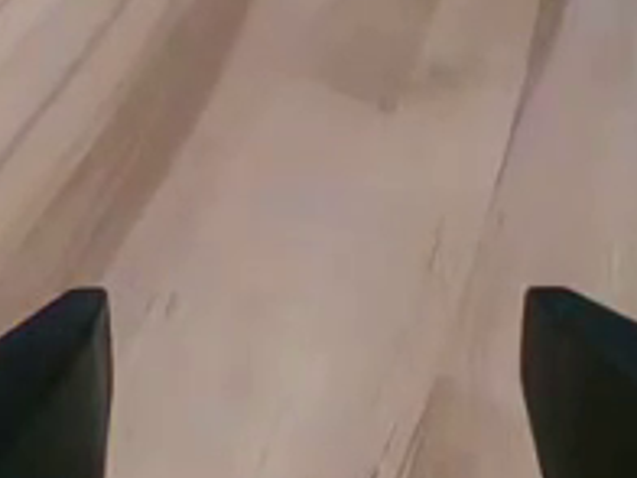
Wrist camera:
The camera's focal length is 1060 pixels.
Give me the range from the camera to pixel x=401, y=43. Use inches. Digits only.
17
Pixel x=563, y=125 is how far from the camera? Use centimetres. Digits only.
44
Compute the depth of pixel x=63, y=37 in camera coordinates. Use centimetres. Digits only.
39
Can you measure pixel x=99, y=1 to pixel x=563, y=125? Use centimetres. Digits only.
20
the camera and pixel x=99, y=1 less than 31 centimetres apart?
no
